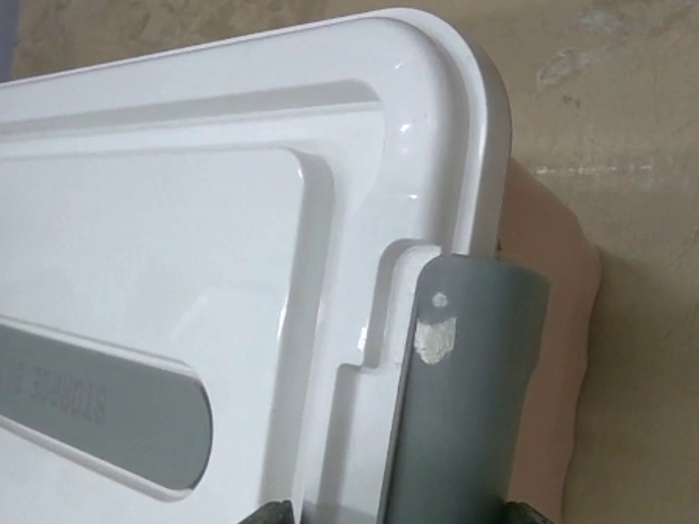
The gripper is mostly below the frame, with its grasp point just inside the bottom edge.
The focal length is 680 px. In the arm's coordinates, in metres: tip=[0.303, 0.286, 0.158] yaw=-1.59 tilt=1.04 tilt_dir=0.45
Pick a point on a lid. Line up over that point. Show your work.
Lid: at (188, 206)
Going straight down, the gripper lands at: (397, 518)
Gap right in the image ≈ -0.065 m
Gap up in the image ≈ 0.081 m
Image right, in the arm's axes = (cos(yaw), sin(yaw)) = (cos(-1.59), sin(-1.59)) = (-0.019, -1.000)
Image up, in the arm's axes = (-sin(yaw), cos(yaw)) = (1.000, -0.019)
Move = gap right × image right + gap up × image up = -0.065 × (-0.019, -1.000) + 0.081 × (1.000, -0.019) = (0.082, 0.063) m
Goal = tip + move = (0.303, 0.286) + (0.082, 0.063) = (0.385, 0.349) m
Distance to move = √(0.082² + 0.063²) = 0.103 m
Lined up to begin with (within 0.02 m)? 0.103 ≥ 0.02, so no
